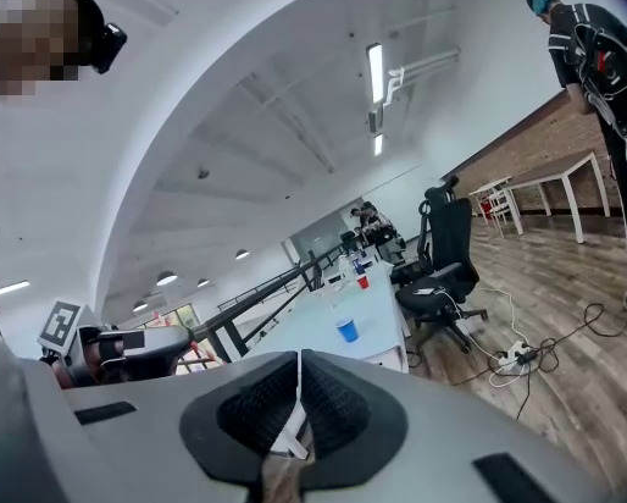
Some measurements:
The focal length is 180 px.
- Checking: how far is the spot at (379, 127) from my camera right now?
- 3.6 metres
- does the spot at (329, 120) sit closer to the lens than the spot at (358, 321) does
Reply YES or NO.
- NO
- Which is nearer to us in this shot, the spot at (406, 280) or the spot at (221, 278)?
- the spot at (406, 280)
- From the camera, how far is the spot at (460, 170)?
- 3.8 metres
- What's the depth of the spot at (272, 105) in this frame?
- 2.6 metres
- How far does the spot at (406, 280) sit from the spot at (358, 321)?
- 1.4 metres
